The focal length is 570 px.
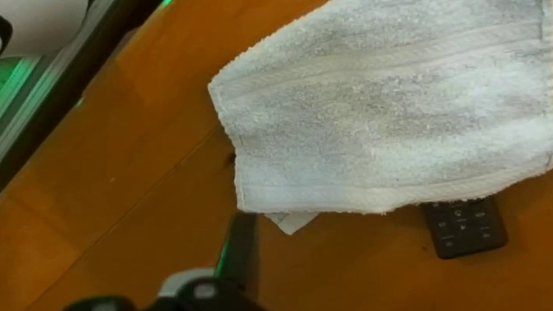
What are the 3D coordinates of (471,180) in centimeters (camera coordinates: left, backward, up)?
(-11.7, -33.5, -1.5)

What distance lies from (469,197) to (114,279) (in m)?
0.324

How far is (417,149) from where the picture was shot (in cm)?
34.0

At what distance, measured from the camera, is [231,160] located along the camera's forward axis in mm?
434

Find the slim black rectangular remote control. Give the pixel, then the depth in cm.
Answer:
[467,234], 39.5 cm

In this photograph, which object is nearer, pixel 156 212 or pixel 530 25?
pixel 530 25

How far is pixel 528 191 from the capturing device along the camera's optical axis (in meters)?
0.393

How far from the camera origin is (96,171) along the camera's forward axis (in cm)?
46.7

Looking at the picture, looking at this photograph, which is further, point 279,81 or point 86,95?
point 86,95

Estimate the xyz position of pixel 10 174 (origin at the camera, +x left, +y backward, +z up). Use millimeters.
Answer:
(286, -633, -20)

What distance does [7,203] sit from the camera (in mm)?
503

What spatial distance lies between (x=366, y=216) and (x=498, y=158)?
12.9cm

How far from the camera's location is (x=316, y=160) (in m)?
0.374

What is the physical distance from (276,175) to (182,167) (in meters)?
0.092

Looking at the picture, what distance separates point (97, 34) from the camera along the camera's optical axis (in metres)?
0.518

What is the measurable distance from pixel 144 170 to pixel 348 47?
203 millimetres

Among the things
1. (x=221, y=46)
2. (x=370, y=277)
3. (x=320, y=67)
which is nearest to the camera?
(x=320, y=67)

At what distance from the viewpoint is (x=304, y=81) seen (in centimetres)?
35.9
